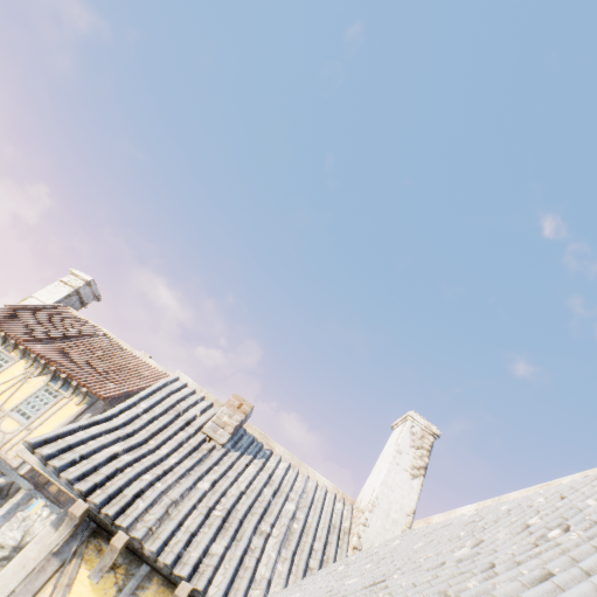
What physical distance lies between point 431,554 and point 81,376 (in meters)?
13.9

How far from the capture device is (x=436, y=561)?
9.55 feet

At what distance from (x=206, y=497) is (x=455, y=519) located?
3.91 metres

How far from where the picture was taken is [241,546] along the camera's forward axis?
543 centimetres

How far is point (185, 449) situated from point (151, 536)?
6.45 feet

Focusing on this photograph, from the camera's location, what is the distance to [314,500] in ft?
24.4

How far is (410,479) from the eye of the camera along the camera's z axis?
25.4ft

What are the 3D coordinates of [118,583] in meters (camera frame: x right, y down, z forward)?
(-2.29, 3.68, 4.72)

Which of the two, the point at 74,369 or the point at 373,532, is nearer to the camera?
the point at 373,532

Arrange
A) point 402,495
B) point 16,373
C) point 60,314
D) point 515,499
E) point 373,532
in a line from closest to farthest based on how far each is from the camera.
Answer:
1. point 515,499
2. point 373,532
3. point 402,495
4. point 16,373
5. point 60,314

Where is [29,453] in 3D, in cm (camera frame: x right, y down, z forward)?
(-355, 210, 510)

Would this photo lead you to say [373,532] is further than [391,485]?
No

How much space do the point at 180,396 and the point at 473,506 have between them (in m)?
5.99

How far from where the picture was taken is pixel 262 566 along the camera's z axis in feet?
17.6

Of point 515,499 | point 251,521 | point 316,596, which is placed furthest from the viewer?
point 251,521

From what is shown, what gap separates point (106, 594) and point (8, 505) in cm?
4830

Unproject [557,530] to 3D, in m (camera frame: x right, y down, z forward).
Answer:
(1.81, 1.63, 2.38)

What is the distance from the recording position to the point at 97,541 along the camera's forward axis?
16.2 ft

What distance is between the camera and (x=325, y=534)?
262 inches

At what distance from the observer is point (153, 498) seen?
530cm

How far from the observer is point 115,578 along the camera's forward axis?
4.74 m

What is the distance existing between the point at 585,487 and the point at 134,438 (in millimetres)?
6288

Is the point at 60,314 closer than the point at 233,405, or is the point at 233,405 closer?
the point at 233,405
